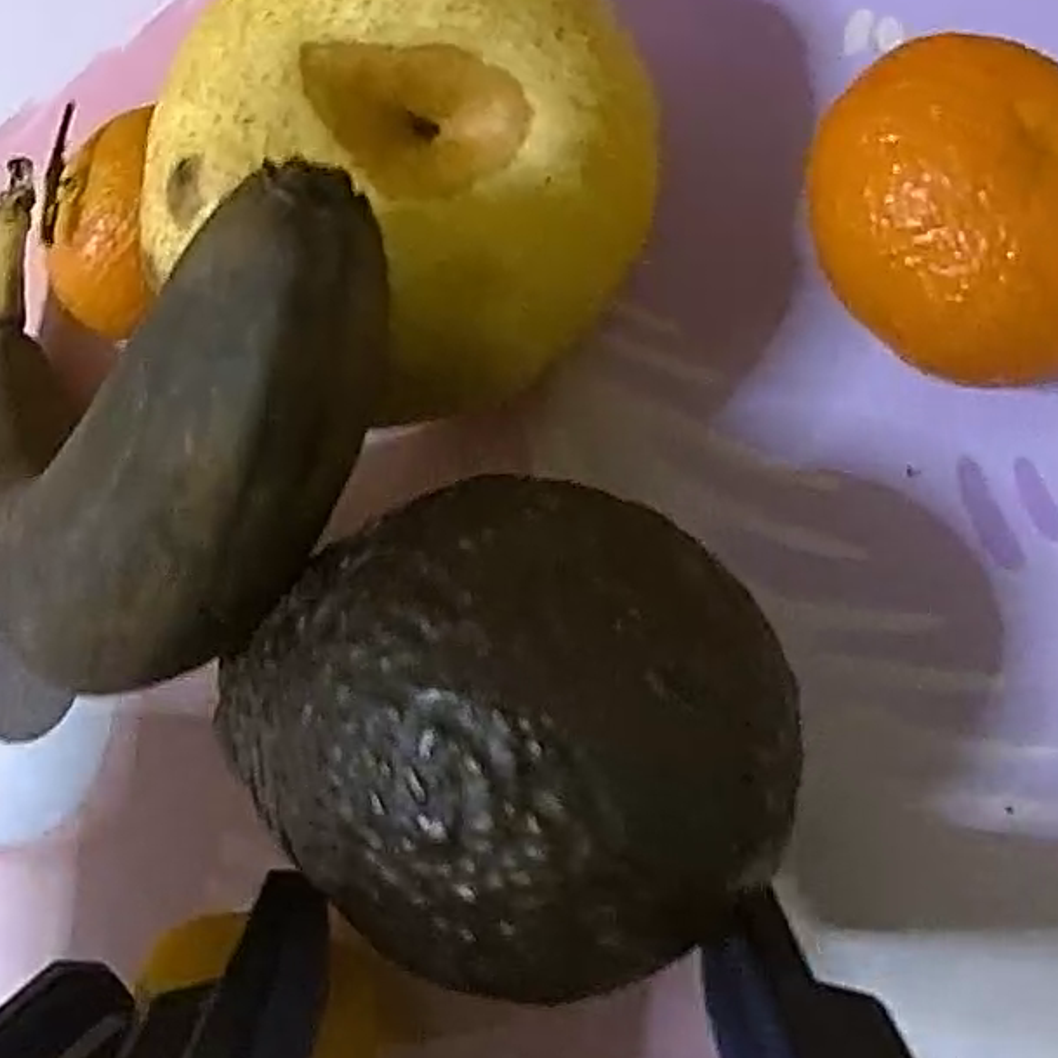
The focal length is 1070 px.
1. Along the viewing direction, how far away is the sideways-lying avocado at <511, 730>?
About 0.093 metres.
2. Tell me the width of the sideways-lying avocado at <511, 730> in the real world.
Approximately 0.053 metres.
